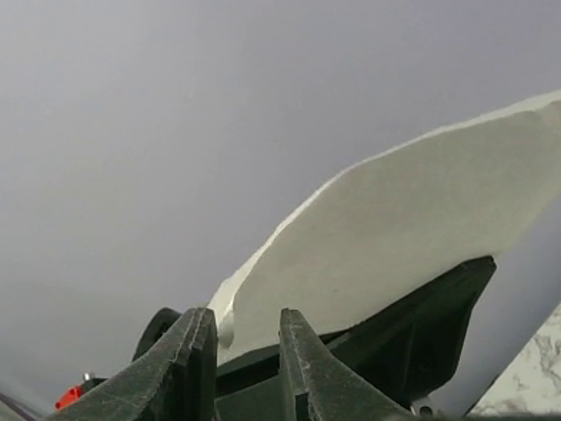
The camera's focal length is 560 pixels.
Compared with pixel (x=367, y=174), is pixel (x=22, y=341) closer to the camera?
=> no
Let me check the distance from pixel (x=70, y=366) to pixel (x=430, y=13).
=> around 63.2 centimeters
What distance separates pixel (x=70, y=366) from the camera?
=> around 72.8 centimeters
